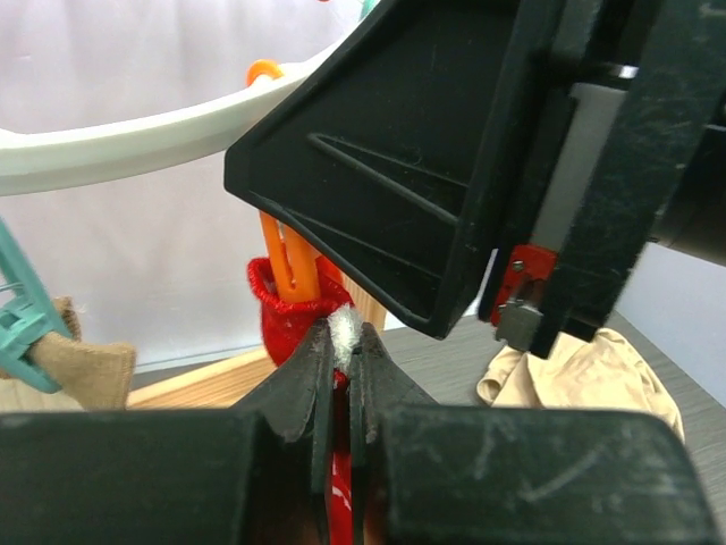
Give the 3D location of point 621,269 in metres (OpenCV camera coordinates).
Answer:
(0.037, 0.000, 0.072)

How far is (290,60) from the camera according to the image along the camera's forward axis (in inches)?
17.61

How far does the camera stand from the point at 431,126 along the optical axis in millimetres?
96

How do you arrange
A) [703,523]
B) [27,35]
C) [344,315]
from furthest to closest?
[27,35]
[344,315]
[703,523]

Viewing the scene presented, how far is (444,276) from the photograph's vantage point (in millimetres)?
93

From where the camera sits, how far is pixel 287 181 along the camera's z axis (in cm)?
12.3

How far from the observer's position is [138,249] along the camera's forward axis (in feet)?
1.640

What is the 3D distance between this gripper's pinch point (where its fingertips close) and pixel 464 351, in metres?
0.514

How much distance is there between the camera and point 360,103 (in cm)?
10.4

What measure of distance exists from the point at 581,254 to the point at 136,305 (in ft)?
1.781

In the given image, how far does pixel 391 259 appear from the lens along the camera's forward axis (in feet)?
0.364

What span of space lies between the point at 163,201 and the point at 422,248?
1.434 ft

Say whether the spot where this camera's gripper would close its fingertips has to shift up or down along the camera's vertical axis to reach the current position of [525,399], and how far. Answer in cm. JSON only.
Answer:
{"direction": "down", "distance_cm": 12.2}

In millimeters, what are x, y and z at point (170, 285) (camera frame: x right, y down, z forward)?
(-213, 14, 536)

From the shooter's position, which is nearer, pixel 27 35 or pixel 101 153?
pixel 101 153

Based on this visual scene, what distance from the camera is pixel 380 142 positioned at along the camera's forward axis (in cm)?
10.4

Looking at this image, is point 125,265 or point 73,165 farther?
point 125,265

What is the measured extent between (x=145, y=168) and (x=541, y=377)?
20.93 inches

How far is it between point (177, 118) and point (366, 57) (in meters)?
0.053

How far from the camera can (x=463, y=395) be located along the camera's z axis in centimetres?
57.6

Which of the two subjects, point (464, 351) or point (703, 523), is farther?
point (464, 351)

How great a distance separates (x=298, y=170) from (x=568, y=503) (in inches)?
3.97

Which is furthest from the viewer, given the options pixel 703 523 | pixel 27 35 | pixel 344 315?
pixel 27 35

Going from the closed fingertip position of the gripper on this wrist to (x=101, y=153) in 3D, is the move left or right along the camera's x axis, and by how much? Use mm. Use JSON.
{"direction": "left", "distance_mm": 55}

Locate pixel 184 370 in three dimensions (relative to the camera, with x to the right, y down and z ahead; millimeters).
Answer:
(-212, 116, 573)

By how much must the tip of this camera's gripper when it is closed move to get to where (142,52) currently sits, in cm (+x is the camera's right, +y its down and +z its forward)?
(-17.7, -20.2, 25.2)

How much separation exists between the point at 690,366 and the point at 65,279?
30.48 inches
